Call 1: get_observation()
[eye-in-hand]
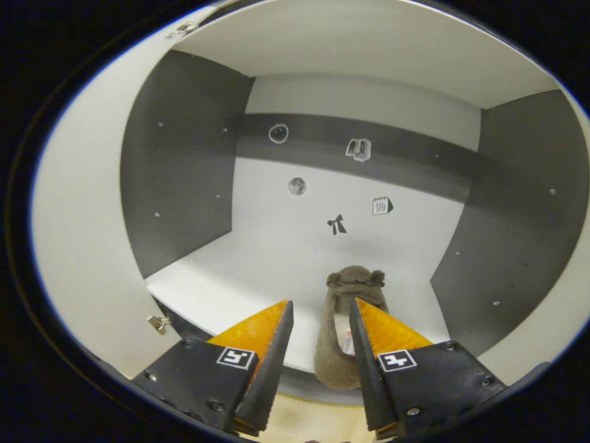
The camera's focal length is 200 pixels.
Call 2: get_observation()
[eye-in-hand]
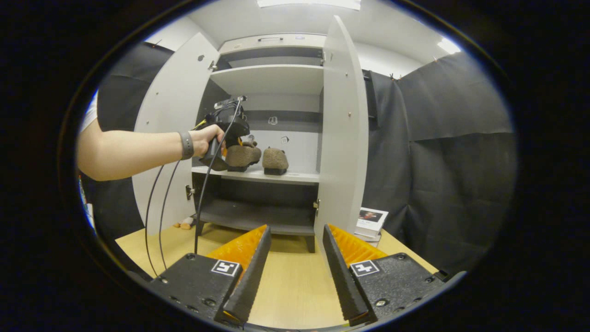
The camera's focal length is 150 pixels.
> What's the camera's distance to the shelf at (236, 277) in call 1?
12.8 in
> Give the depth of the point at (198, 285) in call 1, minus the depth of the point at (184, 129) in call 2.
-3.7 in
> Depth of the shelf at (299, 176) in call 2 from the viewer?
17.6 in
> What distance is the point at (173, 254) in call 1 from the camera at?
12.2 in
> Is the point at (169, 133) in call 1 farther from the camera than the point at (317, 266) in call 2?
No
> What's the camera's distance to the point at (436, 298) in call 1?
11.0 in
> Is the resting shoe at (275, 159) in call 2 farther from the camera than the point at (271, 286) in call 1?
Yes
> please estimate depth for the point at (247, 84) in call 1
12.8 in
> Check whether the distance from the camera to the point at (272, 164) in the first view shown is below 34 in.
Yes
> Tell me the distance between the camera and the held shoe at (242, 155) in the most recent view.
16.0 in
